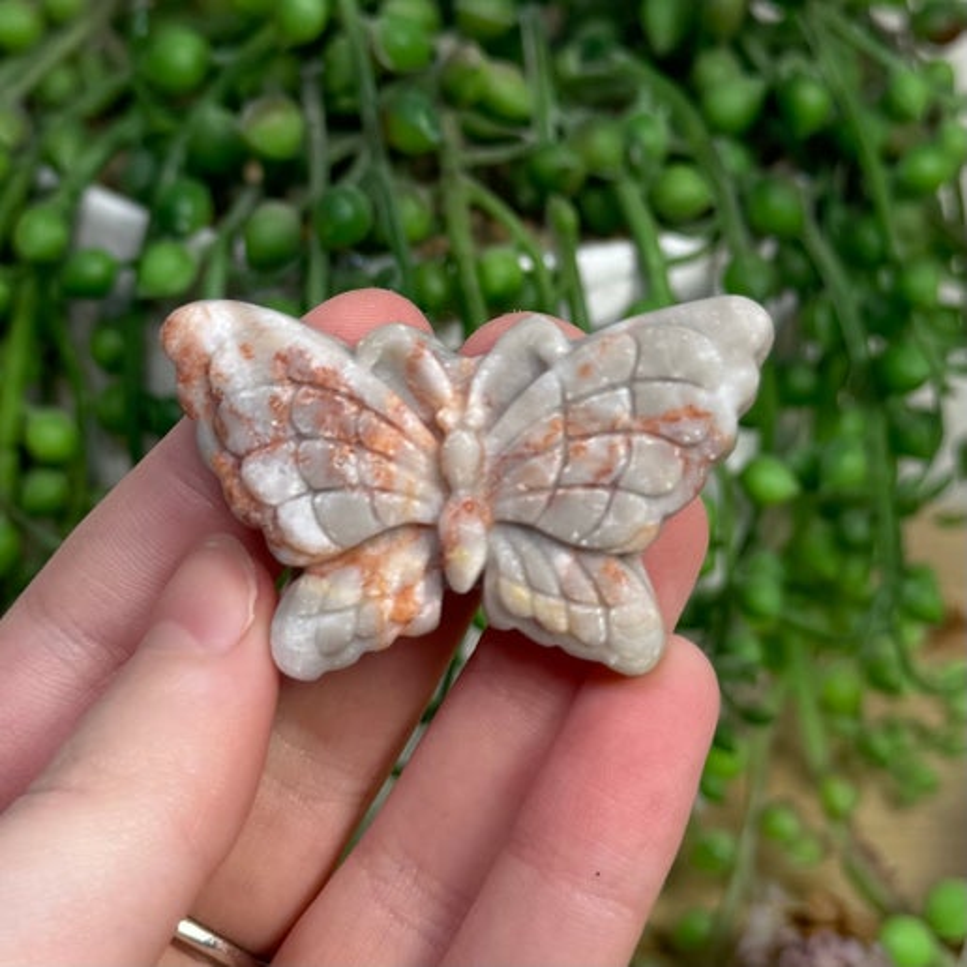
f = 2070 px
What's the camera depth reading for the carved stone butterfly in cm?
18.7cm or so.
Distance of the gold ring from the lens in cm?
Around 20.7cm.
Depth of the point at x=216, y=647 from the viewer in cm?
It's roughly 18.3cm from the lens.
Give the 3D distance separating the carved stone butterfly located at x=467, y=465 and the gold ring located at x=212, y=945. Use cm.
Best guess: 5.8cm.
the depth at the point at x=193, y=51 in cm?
Roughly 21.8cm from the viewpoint.
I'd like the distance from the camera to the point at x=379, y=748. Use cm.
Somewhere near 21.0cm.
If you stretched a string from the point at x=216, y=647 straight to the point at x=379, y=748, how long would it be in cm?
Roughly 3.2cm in a straight line.
